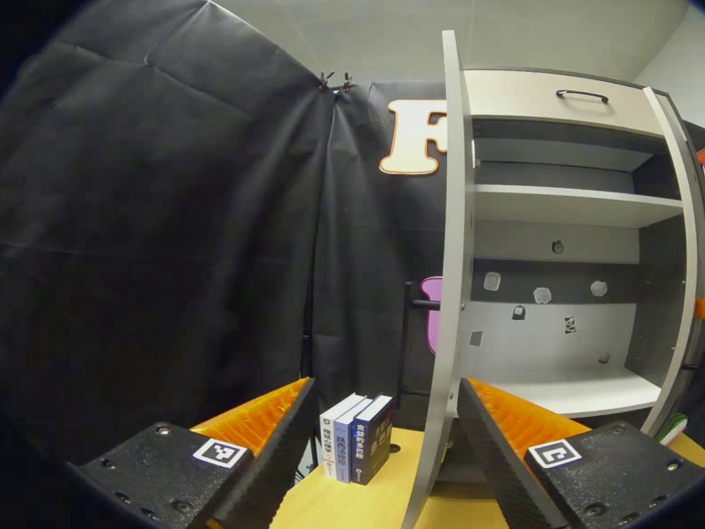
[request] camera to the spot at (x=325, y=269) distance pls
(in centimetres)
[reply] 88.7 centimeters.
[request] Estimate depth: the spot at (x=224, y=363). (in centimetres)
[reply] That's 61.4 centimeters.
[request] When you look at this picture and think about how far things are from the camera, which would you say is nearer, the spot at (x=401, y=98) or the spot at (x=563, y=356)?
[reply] The nearer one is the spot at (x=563, y=356).
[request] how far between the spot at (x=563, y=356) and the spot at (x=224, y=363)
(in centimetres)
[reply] I get 80.8 centimeters.
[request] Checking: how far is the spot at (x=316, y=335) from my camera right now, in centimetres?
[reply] The camera is 90.0 centimeters from the spot at (x=316, y=335).
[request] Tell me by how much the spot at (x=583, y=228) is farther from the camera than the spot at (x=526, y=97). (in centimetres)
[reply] Around 15.7 centimeters, I think.
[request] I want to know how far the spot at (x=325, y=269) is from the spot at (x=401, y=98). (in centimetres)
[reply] Just about 68.5 centimeters.
